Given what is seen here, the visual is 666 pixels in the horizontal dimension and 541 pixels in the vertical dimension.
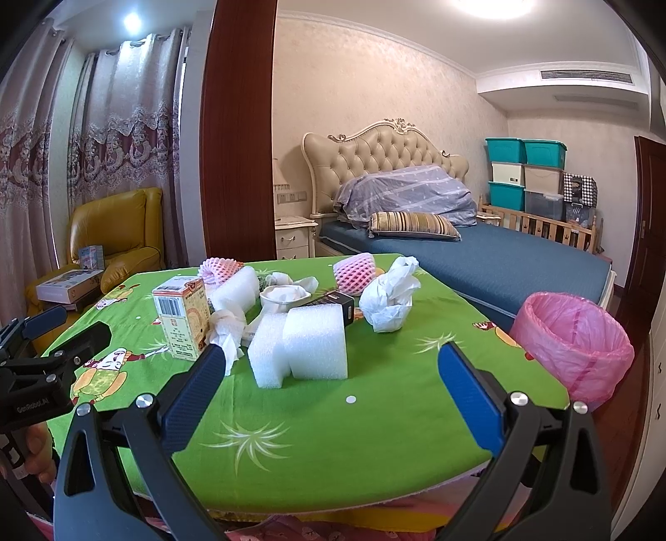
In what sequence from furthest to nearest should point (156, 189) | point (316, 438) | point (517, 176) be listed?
point (517, 176) → point (156, 189) → point (316, 438)

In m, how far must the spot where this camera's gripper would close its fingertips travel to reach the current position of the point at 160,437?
0.094

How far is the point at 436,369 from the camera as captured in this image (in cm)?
26.8

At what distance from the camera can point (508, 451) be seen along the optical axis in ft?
0.144

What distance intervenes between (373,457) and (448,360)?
0.135m

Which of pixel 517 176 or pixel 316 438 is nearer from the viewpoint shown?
pixel 316 438

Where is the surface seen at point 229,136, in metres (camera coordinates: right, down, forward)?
(-0.372, -0.498, 0.778)

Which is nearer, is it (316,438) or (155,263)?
(316,438)

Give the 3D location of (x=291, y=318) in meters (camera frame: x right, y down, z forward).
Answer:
(-0.044, 0.047, 0.272)

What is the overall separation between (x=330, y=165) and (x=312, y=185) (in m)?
0.234

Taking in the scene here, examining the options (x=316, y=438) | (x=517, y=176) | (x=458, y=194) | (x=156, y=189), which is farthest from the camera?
(x=517, y=176)

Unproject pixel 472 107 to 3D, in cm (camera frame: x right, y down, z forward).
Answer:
(197.4, -234.3, 265.5)

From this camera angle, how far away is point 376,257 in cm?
68.8

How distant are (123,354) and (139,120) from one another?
6.676 ft

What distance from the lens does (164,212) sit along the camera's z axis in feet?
5.182

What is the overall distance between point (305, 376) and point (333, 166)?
2.080 meters

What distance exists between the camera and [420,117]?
238.6cm

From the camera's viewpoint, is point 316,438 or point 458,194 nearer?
point 316,438

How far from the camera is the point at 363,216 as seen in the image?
1.799 metres

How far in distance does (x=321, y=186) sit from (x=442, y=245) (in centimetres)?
119.4

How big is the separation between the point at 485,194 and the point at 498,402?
12.780 feet

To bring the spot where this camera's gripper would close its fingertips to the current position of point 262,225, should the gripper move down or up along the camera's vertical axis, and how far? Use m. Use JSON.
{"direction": "up", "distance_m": 0.219}

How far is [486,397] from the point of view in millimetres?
69

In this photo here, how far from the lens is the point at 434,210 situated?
190.1 cm

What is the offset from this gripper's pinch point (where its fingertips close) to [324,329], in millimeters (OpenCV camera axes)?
(-9, 18, 118)

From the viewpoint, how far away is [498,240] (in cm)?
148.6

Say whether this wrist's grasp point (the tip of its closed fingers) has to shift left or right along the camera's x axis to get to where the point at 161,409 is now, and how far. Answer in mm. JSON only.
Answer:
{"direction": "left", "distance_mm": 57}
